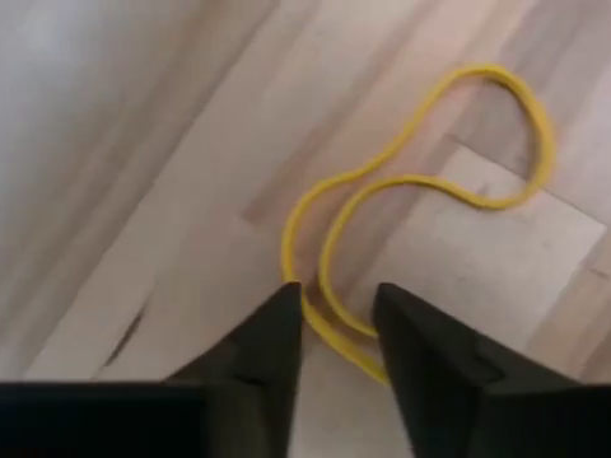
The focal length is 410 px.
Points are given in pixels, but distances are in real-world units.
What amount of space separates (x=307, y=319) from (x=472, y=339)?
0.149ft

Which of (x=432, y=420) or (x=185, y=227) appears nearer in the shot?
(x=432, y=420)

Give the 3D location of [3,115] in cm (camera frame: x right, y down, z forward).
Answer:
(-10.0, -3.8, 13.5)

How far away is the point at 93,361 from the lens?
0.386 feet

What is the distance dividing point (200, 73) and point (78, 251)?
0.212 ft

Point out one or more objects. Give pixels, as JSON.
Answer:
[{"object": "yellow rubber band", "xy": [429, 178]}]

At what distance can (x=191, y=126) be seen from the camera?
0.395 feet

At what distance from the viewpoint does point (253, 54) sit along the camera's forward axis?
0.119 meters

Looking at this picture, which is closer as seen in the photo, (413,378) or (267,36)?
(413,378)

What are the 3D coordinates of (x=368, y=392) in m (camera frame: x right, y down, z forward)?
(0.016, 0.041, 0.102)

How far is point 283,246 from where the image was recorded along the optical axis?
11.0 cm

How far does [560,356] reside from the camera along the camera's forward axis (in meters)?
0.095

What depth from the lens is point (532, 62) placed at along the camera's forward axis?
0.339ft

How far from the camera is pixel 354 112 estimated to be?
11.1 cm

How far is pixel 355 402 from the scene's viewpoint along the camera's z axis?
102mm

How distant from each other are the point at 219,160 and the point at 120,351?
2.42 inches

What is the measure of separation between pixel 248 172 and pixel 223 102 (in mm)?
23

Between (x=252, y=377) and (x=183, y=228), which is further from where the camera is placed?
(x=183, y=228)
